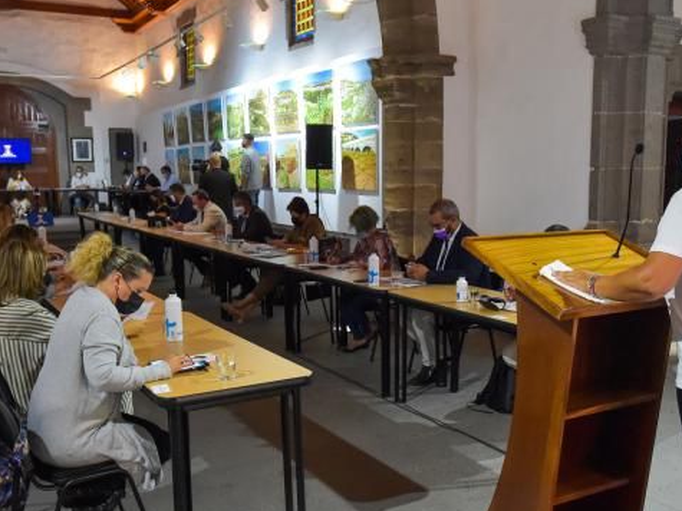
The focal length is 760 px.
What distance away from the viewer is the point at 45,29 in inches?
749

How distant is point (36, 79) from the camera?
19.2m

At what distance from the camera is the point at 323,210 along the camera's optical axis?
11.2 meters

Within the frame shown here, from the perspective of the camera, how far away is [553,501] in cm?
238

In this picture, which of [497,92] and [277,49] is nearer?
[497,92]

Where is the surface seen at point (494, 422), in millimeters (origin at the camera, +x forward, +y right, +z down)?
(4644, 964, 1049)

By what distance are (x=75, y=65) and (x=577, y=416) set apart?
756 inches

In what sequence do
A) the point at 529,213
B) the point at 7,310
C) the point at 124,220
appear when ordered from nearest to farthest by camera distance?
the point at 7,310
the point at 529,213
the point at 124,220

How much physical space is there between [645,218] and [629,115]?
3.27 feet

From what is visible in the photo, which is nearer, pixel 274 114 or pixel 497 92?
pixel 497 92

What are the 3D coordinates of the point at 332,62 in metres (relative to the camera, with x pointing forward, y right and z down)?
(10.34, -0.10, -2.59)

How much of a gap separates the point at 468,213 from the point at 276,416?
12.5 feet

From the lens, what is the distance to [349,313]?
247 inches

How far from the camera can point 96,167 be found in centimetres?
1993

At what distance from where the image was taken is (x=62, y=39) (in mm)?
19223

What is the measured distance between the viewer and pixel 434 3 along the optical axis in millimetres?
7496

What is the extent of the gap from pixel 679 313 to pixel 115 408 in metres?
2.12

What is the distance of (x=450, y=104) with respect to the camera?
7712 millimetres

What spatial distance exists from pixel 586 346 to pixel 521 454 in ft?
1.41

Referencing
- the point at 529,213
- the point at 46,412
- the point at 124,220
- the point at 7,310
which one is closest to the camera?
the point at 46,412

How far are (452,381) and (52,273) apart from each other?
10.2 feet

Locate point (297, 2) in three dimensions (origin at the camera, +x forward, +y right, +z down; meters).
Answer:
(11.58, -0.63, -3.79)
